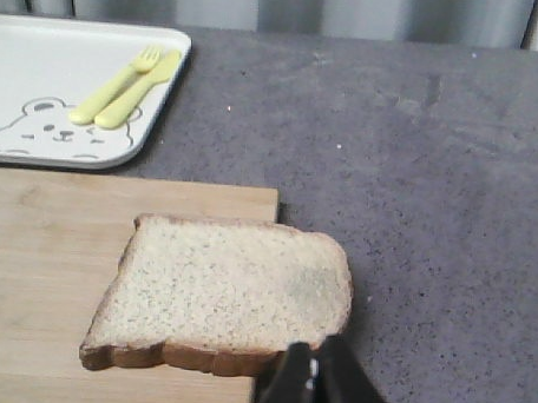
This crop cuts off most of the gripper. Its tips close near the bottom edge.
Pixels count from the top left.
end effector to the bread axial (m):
0.192
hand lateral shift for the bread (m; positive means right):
-0.064
